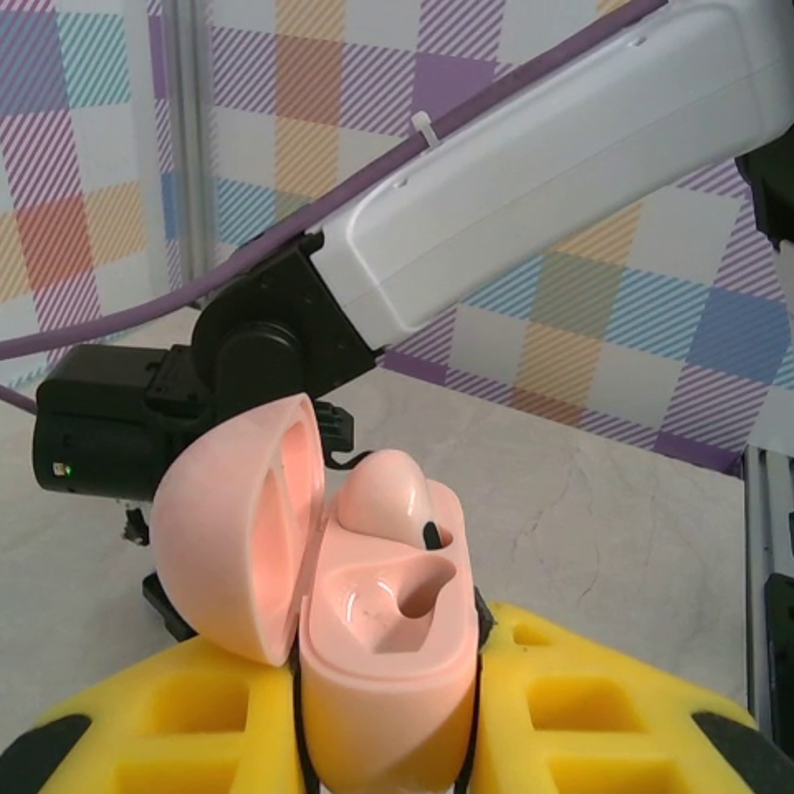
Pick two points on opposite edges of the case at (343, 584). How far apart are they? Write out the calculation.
Actual size ≈ 4.5 cm
Edge pixels: (214, 431), (470, 734)
Apparent size = sqrt((470 - 214)^2 + (734 - 431)^2) = 397 px
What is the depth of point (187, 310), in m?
0.876
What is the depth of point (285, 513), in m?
0.080
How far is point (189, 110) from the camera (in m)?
0.806
